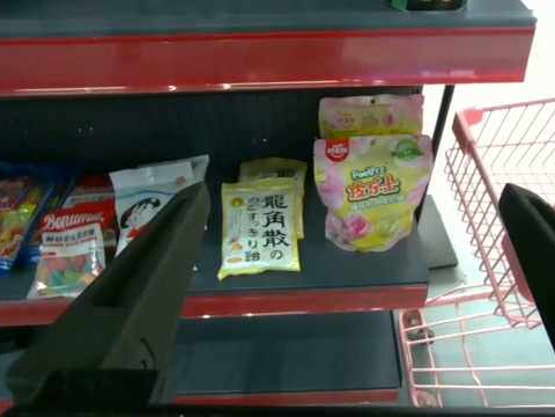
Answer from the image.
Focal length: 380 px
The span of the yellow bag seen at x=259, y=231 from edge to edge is 12 cm.
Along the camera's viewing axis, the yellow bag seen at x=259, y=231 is 64 cm out.
